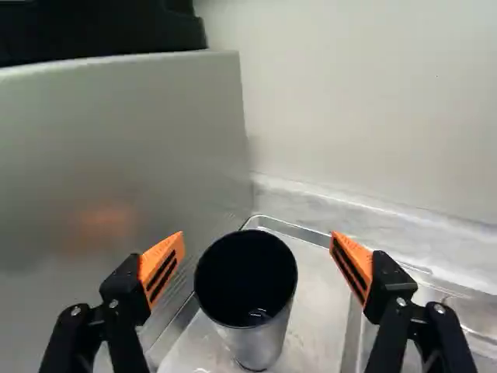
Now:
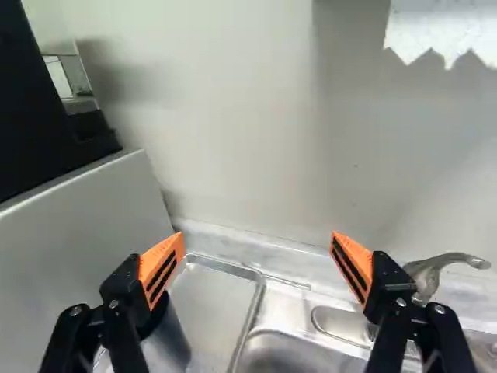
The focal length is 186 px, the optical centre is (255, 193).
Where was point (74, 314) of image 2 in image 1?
on the gripper
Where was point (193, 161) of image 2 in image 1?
[288, 84]
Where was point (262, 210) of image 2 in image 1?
[378, 158]
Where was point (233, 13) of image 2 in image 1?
out of view
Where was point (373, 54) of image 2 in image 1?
out of view
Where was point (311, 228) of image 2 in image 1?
[456, 186]
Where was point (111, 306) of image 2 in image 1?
on the gripper
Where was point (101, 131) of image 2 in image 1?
[186, 13]
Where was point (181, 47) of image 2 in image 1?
out of view
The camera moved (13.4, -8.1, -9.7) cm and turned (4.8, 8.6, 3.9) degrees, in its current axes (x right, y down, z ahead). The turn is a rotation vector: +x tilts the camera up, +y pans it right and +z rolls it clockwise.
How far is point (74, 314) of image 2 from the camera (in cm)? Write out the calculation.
In image 1: it moves with the camera, so can't triangulate
Depth by eye ≈ 9.7 cm
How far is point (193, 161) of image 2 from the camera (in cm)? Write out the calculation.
In image 1: (288, 84)
Lens distortion: small
Without the rotation = (288, 84) rotated by (-4.8, -8.6, -3.9) degrees = (252, 104)
Disparity in x = 252 - 193 = 59 px
Pixels from centre = 252 - 255 = -3 px
Depth = (focal length · move right - pixels from centre · move ahead) / disparity = (186 · 13.4 - (-3) · (-9.7)) / 59 = (2492.4 - 29.1) / 59 = 2463.3 / 59 = 41.8 cm
